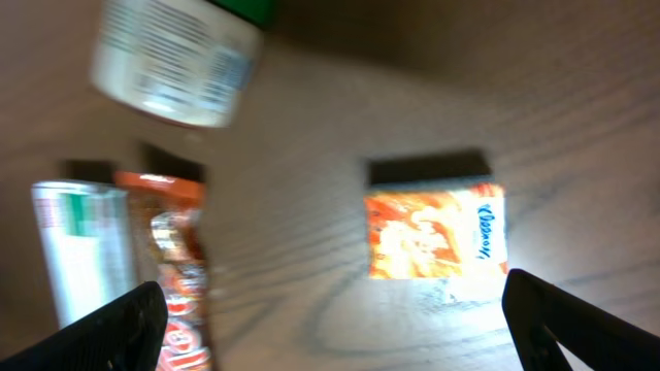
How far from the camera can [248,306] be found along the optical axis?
0.821 feet

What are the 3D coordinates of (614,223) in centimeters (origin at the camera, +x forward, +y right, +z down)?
(18.4, 15.9, 2.2)

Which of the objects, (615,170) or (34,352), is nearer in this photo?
(34,352)

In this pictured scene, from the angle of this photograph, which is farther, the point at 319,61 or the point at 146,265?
the point at 146,265

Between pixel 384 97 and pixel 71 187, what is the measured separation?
220mm

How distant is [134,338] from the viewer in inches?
3.20

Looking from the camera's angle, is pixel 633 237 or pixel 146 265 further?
pixel 146 265

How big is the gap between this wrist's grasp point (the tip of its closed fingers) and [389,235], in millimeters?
94

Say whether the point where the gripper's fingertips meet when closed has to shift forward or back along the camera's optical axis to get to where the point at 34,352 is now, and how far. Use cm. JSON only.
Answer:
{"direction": "back", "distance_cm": 3.3}

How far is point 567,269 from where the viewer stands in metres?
0.20

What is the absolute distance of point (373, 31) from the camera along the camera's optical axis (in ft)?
0.61

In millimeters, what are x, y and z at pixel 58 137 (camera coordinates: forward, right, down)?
(246, -200, -35)

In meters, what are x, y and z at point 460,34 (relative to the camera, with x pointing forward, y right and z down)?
(0.177, 0.071, -0.080)

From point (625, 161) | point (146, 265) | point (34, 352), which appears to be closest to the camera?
point (34, 352)

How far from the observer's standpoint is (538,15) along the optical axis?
167mm

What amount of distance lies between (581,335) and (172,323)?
247 millimetres

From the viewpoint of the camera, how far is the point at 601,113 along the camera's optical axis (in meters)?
0.17

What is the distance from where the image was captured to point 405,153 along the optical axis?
19.8 centimetres

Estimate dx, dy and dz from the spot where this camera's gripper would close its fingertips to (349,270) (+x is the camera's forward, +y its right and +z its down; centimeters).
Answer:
(13.0, 1.5, 2.3)

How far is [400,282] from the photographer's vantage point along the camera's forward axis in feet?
0.72

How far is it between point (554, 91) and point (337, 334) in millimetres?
204

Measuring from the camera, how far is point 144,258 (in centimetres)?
25.9

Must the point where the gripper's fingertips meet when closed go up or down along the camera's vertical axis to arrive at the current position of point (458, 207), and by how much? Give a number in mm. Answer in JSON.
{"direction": "up", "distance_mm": 23}

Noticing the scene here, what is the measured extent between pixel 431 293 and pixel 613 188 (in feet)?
0.38

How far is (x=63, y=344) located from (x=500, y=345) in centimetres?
23.6

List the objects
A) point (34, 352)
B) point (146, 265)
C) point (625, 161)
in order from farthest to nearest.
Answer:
1. point (146, 265)
2. point (625, 161)
3. point (34, 352)

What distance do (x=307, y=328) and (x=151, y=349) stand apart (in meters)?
0.17
